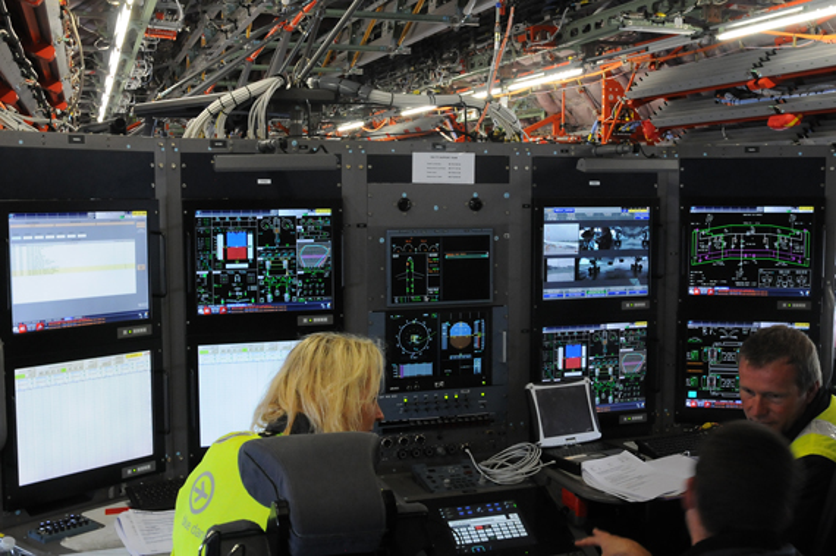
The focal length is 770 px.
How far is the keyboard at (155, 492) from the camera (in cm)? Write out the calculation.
Edges: (126, 488), (183, 483)
True size ~ 21.2 cm
Size in the image = sqrt((183 - 126)**2 + (488 - 483)**2) = 57 px
Distance = focal length * true size / size in the image = 770 * 21.2 / 57 = 286.4 cm
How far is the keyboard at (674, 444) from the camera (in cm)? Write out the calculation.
Edges: (635, 443), (706, 435)
True size ~ 31.2 cm
Size in the image = sqrt((706 - 635)**2 + (443 - 435)**2) = 71 px
Distance = focal length * true size / size in the image = 770 * 31.2 / 71 = 338.4 cm
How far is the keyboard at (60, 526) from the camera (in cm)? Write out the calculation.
Edges: (28, 537), (95, 520)
True size ~ 23.4 cm
Size in the image = sqrt((95 - 28)**2 + (537 - 520)**2) = 69 px
Distance = focal length * true size / size in the image = 770 * 23.4 / 69 = 261.1 cm
